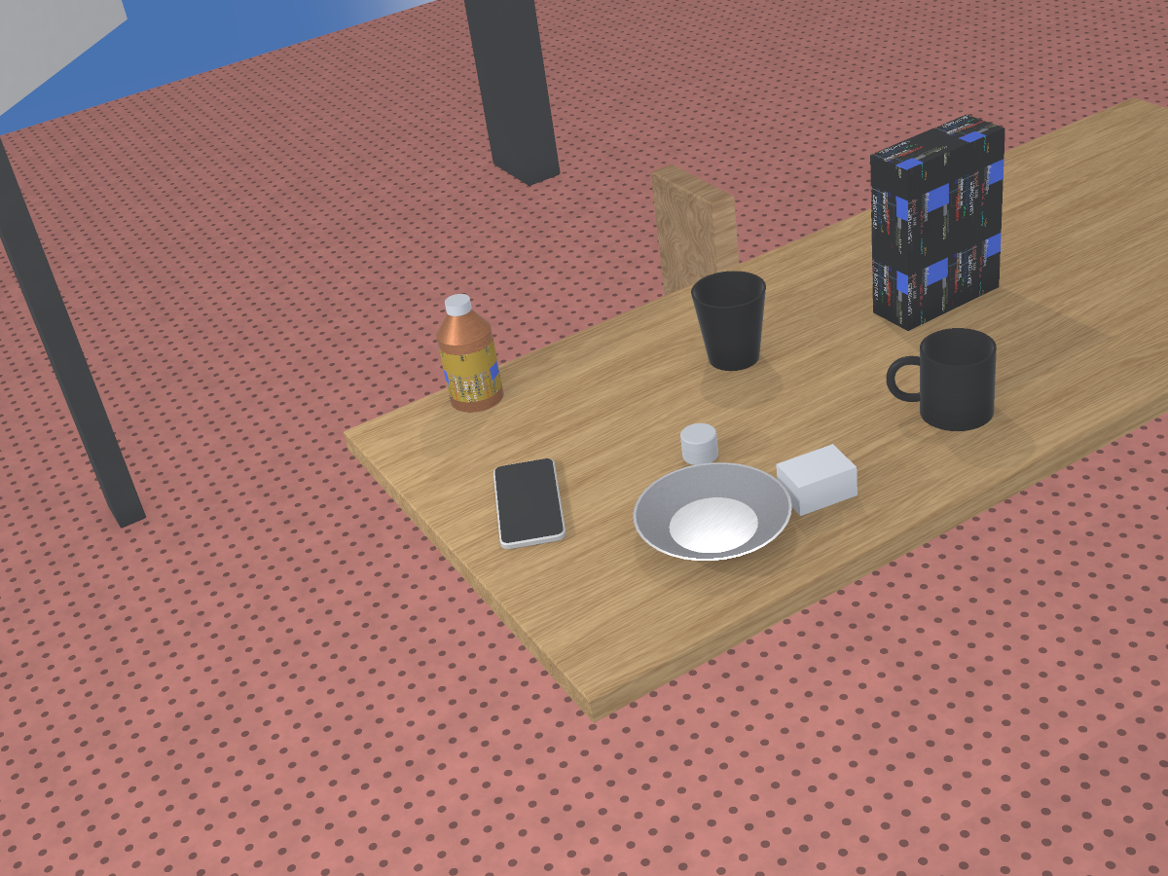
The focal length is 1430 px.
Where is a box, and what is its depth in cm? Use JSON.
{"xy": [936, 220], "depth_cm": 169.8}
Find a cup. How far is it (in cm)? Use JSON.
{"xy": [734, 324], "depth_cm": 168.7}
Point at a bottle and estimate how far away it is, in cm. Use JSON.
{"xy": [468, 357], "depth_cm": 169.2}
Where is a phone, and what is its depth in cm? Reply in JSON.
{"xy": [529, 503], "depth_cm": 155.6}
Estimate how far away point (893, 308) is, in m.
1.764
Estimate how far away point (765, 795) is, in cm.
238.3
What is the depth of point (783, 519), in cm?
145.7
